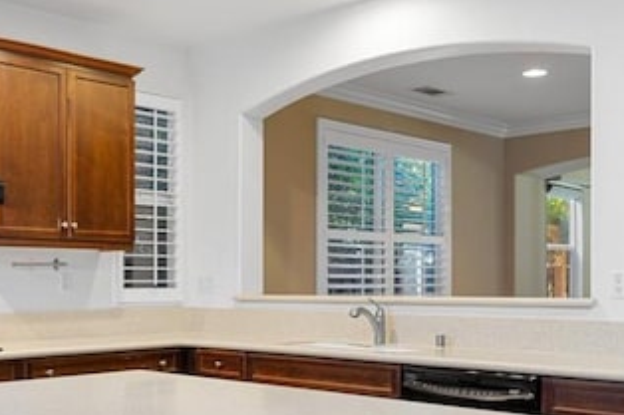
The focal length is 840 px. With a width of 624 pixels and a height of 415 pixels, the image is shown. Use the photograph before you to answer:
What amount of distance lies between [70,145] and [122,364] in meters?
1.21

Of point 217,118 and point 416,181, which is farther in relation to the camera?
point 416,181

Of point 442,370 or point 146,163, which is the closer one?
point 442,370

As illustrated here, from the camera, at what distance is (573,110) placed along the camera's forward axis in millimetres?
7705

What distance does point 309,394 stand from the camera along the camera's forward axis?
244cm

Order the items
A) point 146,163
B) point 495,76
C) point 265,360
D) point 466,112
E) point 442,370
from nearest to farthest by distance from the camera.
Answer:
point 442,370, point 265,360, point 146,163, point 495,76, point 466,112

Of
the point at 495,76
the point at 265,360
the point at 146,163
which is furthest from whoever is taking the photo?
the point at 495,76

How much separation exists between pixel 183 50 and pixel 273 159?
995 millimetres

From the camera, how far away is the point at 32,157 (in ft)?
14.0

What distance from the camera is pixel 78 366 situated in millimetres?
4014

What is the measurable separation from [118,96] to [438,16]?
69.9 inches

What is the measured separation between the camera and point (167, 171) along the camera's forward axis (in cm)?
539

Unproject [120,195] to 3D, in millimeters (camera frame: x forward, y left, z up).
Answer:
(4689, 1084, 70)

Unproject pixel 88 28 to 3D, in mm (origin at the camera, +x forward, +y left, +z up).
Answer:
(4979, 1331, 1063)

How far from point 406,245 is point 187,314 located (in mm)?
2448

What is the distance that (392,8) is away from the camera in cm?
459

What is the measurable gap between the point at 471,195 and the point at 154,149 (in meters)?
3.61

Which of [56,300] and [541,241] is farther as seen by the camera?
[541,241]

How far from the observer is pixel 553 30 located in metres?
4.04

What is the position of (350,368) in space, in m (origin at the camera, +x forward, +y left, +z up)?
(3.91, -0.18, -0.75)

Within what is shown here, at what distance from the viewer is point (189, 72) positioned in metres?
5.56

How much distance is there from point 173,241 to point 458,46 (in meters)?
2.14

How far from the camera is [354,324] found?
4.64 meters
